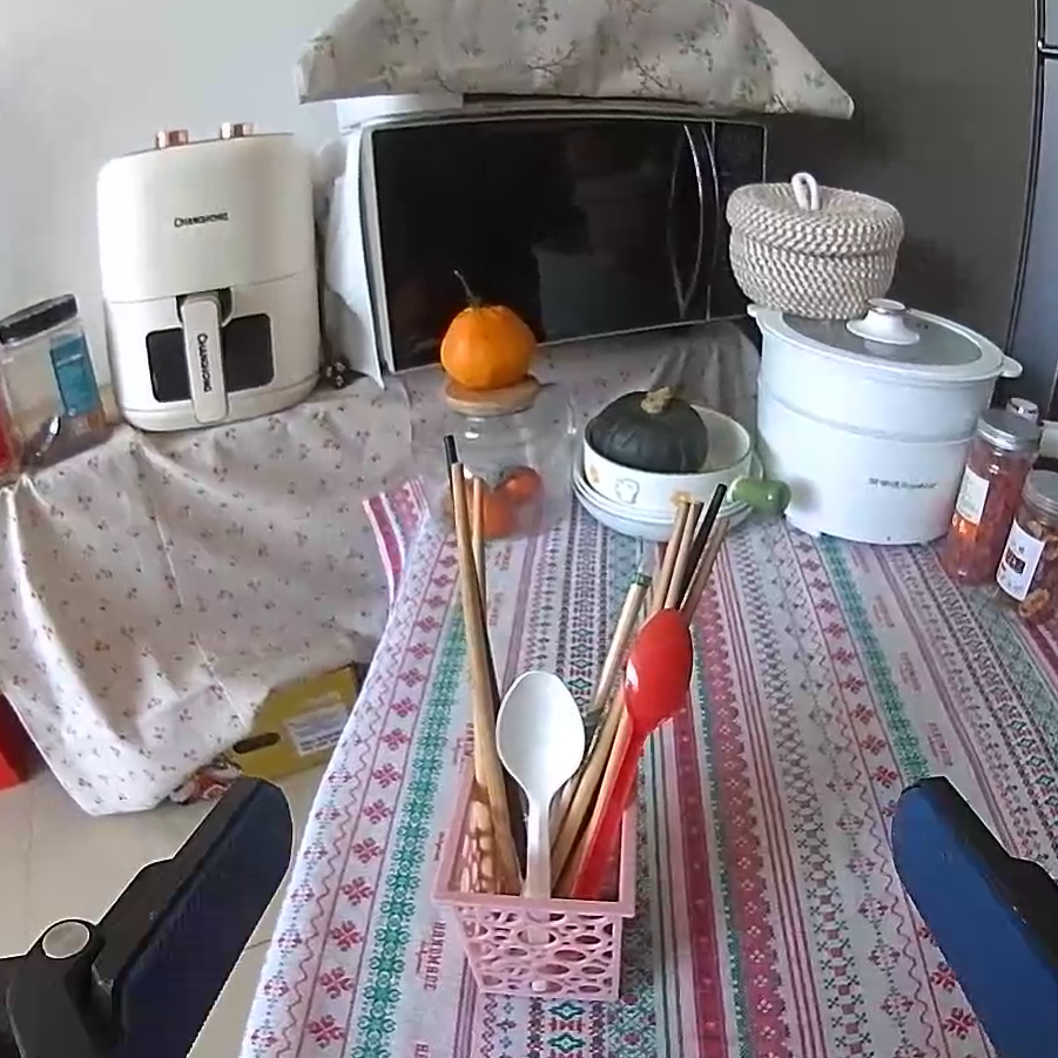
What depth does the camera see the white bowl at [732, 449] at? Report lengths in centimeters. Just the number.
64.5

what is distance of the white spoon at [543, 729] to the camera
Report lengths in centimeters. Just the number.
28.8

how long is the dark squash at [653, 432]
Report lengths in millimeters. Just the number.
105

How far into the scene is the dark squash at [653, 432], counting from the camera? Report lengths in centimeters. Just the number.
60.5

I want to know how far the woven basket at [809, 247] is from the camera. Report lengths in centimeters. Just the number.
55.9

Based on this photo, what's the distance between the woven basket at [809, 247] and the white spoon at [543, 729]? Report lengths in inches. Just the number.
19.1

